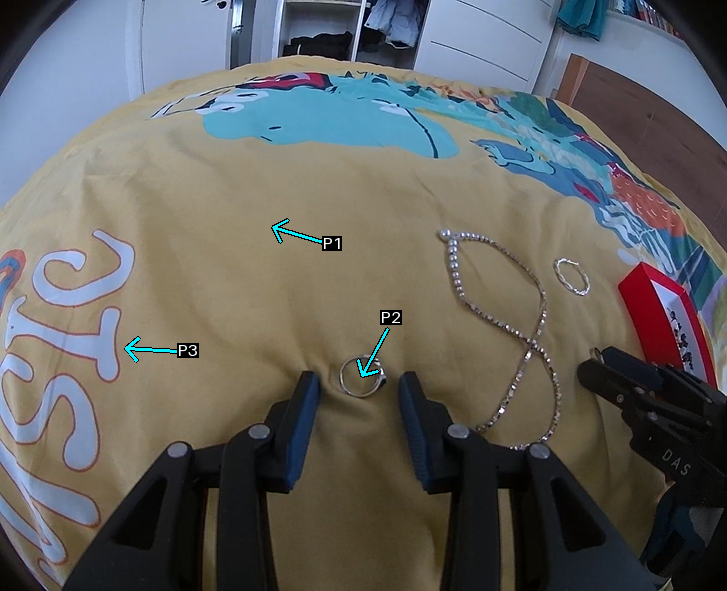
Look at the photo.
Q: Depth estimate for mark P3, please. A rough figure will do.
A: 91 millimetres.
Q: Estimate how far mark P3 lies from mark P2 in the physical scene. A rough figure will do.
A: 107 millimetres.
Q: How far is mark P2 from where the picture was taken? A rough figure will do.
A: 108 millimetres.
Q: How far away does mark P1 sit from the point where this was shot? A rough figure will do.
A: 146 millimetres.
